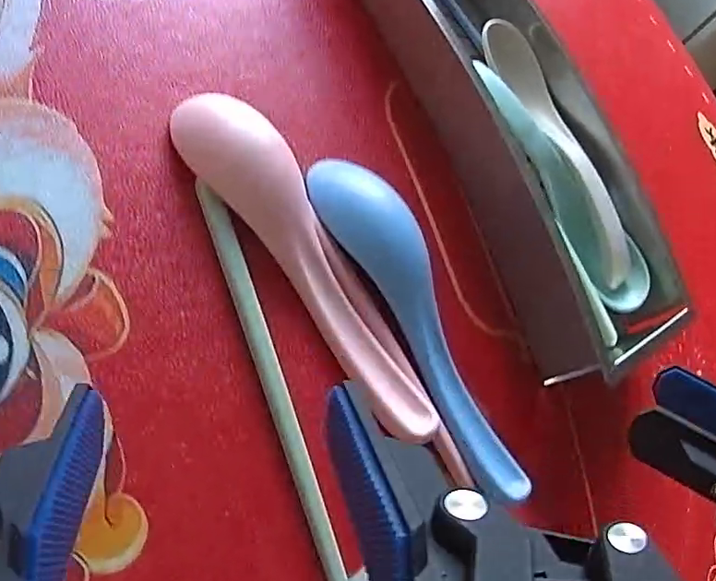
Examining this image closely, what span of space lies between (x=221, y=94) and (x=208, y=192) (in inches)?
1.96

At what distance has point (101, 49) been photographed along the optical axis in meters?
0.192

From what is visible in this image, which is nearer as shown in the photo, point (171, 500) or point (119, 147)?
point (171, 500)

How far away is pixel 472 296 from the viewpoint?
23.6 cm

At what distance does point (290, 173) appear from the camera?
0.635ft

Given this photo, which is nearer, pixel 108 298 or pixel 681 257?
pixel 108 298

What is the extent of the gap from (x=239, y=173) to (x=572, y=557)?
0.501 feet

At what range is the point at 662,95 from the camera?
425 mm

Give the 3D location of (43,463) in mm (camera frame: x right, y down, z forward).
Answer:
(-53, 31, 85)

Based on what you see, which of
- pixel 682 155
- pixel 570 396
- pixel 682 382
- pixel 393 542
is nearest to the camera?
pixel 393 542

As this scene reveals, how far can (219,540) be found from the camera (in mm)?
158

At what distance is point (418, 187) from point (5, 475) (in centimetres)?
19.9

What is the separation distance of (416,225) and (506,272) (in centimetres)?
5.5

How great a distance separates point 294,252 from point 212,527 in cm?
9.3

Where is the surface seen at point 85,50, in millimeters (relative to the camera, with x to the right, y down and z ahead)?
(-103, -95, 189)

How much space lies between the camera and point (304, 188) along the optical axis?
0.199 meters

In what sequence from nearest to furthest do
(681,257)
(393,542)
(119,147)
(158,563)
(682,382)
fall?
1. (393,542)
2. (158,563)
3. (119,147)
4. (682,382)
5. (681,257)

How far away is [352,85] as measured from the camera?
9.69 inches

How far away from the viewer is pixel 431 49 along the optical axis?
0.238m

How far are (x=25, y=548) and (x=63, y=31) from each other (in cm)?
20.0

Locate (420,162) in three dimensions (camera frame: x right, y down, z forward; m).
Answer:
(0.029, -0.056, 0.247)

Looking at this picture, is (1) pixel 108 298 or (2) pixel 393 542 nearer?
(2) pixel 393 542

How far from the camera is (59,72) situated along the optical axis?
7.11 inches
